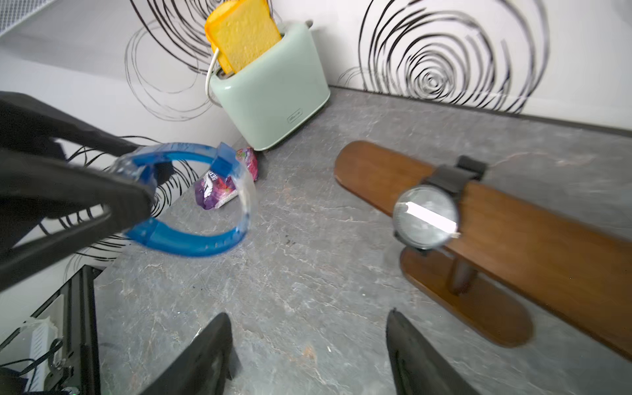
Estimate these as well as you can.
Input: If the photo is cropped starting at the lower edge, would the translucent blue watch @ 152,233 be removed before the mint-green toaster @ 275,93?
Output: yes
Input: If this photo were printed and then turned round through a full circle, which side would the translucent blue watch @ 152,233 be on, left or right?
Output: left
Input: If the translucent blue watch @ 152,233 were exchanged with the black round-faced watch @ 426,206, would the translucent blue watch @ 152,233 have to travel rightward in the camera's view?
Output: yes
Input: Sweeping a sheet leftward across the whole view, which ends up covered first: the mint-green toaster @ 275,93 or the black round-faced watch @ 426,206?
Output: the black round-faced watch
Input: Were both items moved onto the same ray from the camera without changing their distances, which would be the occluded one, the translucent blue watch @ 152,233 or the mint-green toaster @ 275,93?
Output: the mint-green toaster
